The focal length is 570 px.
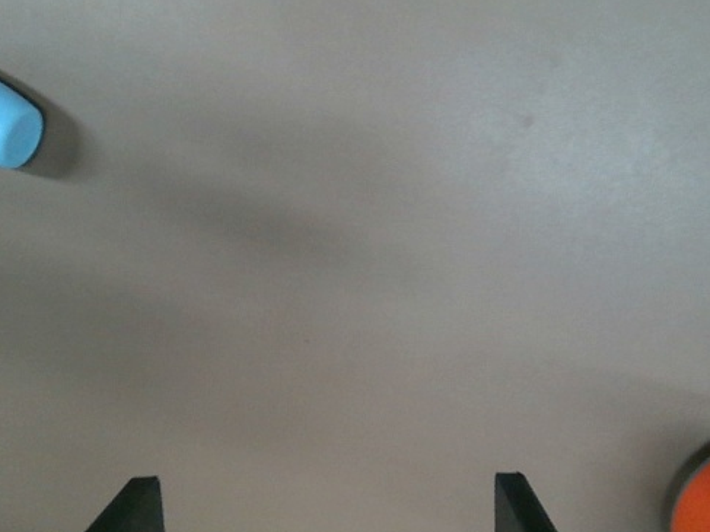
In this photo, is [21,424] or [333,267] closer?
[333,267]

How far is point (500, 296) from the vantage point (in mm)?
468

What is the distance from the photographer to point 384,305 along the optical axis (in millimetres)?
481

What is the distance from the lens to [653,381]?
0.470 metres

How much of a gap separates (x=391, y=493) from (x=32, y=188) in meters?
0.421

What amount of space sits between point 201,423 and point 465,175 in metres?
0.328

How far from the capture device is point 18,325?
52.4 cm

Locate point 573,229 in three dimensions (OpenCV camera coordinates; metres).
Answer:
(0.175, -0.029, 0.449)

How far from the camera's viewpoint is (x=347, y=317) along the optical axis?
487 millimetres

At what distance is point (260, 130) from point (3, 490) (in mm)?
452

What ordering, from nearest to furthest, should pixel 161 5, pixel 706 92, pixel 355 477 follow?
1. pixel 706 92
2. pixel 161 5
3. pixel 355 477

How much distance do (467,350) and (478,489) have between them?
0.137 meters

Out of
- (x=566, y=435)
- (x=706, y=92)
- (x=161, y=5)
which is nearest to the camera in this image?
(x=706, y=92)

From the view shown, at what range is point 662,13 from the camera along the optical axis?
40.7cm

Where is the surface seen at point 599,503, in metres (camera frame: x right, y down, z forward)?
(0.223, 0.217, 0.502)

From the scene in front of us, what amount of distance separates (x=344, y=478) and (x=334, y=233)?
23.2cm

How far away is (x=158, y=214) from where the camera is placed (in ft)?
1.589

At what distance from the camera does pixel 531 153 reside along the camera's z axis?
439 mm

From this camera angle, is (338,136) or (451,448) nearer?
(338,136)

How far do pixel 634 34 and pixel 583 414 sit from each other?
0.310 meters

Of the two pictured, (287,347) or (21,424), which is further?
(21,424)

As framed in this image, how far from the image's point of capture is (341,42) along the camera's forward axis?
1.431 ft

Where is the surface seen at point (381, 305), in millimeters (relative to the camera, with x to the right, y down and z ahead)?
(22, 34, 481)
